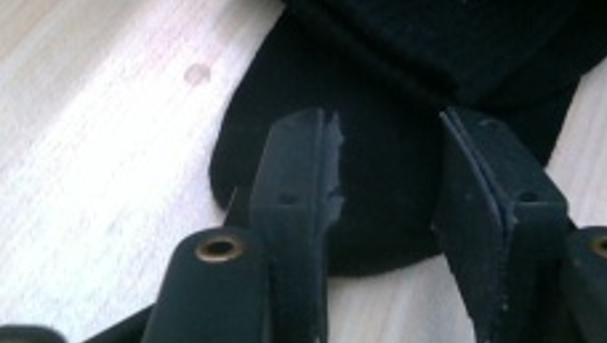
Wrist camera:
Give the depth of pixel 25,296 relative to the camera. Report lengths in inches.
4.4 inches
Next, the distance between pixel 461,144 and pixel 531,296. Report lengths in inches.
1.0 inches
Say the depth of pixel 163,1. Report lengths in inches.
5.6 inches
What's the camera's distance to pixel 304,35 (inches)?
5.1 inches
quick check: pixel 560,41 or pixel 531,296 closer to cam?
Pixel 531,296
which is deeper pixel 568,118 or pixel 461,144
Pixel 568,118
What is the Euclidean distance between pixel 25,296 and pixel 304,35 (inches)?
3.0 inches
